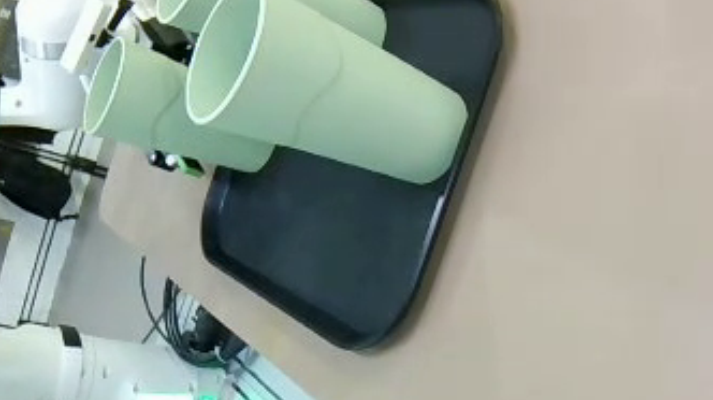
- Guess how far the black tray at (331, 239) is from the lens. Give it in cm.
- Estimated at 57.4 centimeters.
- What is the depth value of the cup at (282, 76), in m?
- 0.391 meters.
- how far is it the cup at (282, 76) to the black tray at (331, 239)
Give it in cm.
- ~19.9 centimeters
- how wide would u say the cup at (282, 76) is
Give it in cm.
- Maybe 7.2 centimeters.
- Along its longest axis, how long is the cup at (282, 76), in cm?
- That's around 16.9 centimeters.
